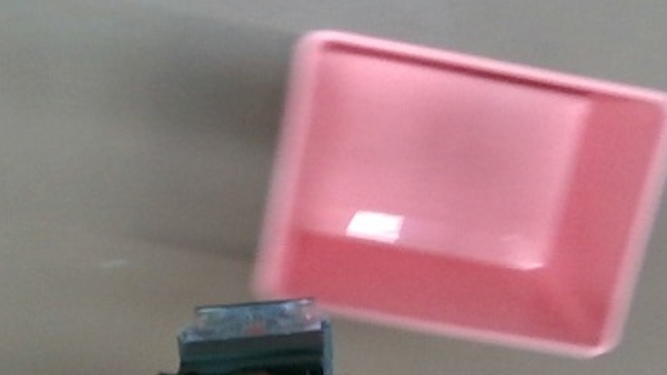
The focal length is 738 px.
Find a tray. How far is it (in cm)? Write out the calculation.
Location: (606, 260)
Edges: (276, 161), (648, 231)
Size in pixels = sqrt((648 - 276)^2 + (231 - 161)^2) = 379 px
Actual size ≈ 16.2 cm
Distance = focal length * actual size / size in pixels = 738 * 16.2 / 379 = 31.5 cm
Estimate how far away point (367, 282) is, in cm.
31.7
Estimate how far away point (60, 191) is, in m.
0.352
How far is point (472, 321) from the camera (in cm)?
30.2
